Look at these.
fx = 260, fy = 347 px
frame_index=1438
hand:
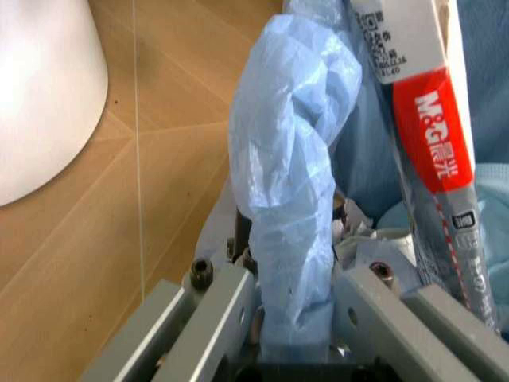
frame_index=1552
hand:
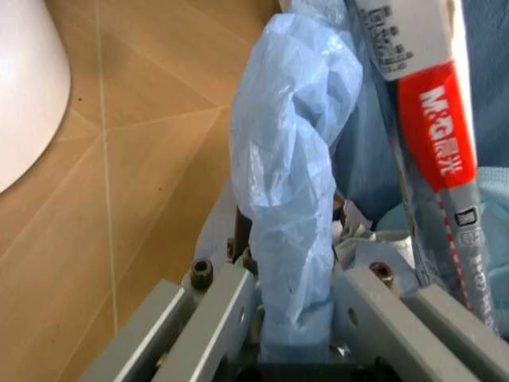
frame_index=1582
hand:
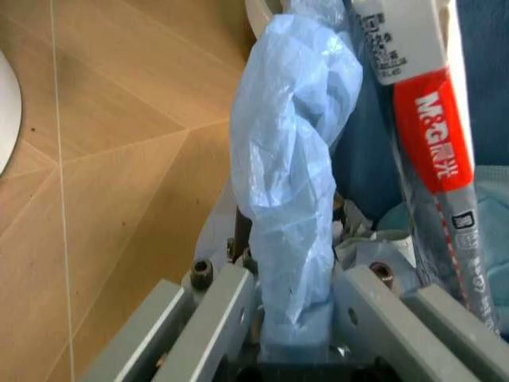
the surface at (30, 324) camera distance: 32 centimetres
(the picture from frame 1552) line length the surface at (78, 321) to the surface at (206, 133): 28 centimetres
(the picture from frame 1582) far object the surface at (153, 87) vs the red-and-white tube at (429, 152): the surface at (153, 87)
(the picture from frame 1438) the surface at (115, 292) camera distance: 36 centimetres
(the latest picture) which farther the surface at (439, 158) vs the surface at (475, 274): the surface at (475, 274)
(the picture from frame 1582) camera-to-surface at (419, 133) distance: 9 centimetres
